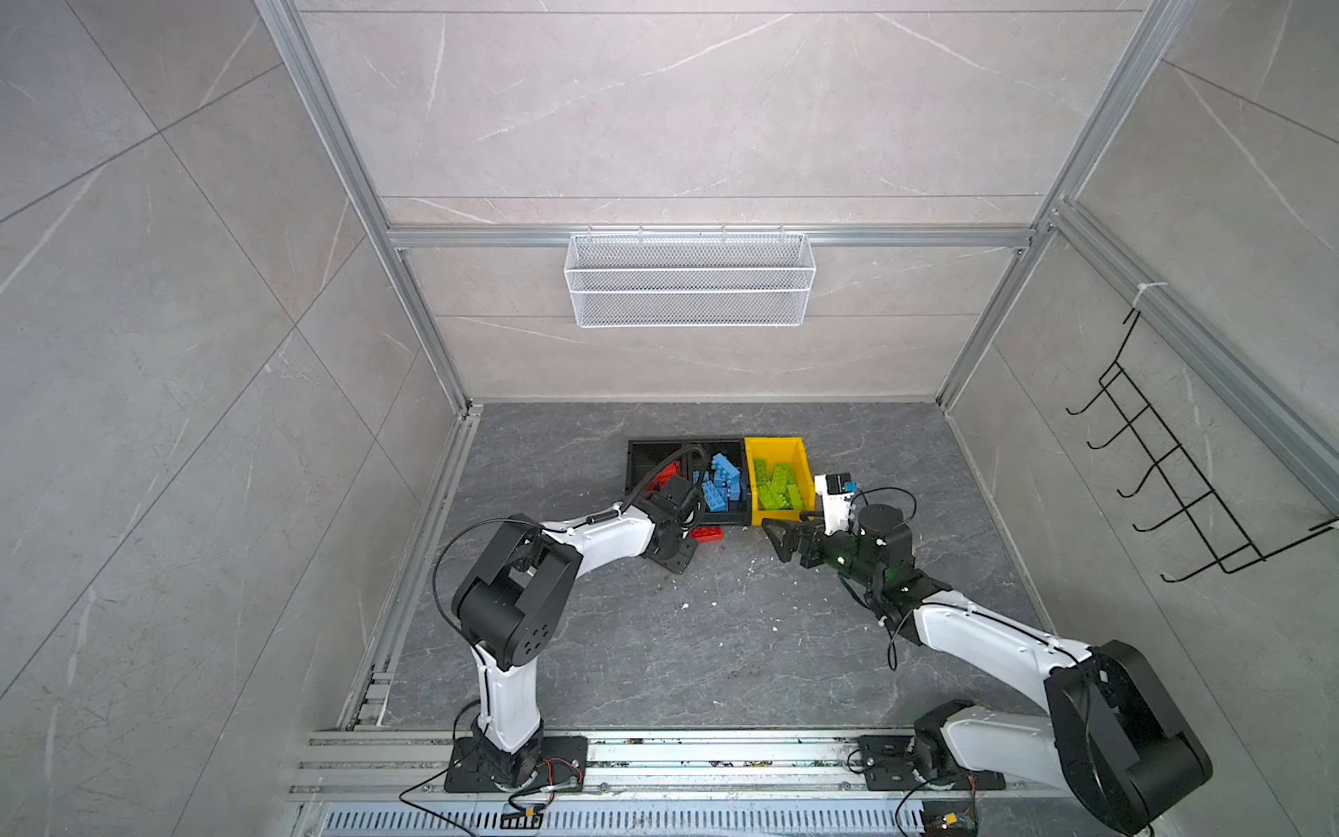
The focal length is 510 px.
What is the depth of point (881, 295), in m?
1.056
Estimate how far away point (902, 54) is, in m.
0.742
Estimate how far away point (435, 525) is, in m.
1.037
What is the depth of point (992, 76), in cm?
76.1
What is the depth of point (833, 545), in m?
0.754
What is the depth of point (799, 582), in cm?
93.5
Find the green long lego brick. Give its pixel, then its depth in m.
(782, 473), 1.055 m
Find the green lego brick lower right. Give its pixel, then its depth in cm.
(796, 496), 101.9 cm
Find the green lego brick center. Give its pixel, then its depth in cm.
(773, 495), 103.4 cm
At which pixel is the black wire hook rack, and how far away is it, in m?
(1231, 547), 0.594 m
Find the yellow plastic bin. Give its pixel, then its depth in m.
(792, 452), 1.073 m
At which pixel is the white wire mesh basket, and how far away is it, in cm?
(611, 286), 90.3 cm
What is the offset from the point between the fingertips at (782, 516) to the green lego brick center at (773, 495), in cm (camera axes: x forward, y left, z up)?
17.5, -1.6, 1.8
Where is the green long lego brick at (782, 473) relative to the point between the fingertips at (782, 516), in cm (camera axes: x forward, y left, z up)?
19.6, -3.9, 6.1
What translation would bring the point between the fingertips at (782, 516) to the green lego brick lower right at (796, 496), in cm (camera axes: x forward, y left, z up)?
16.0, -6.0, 1.8
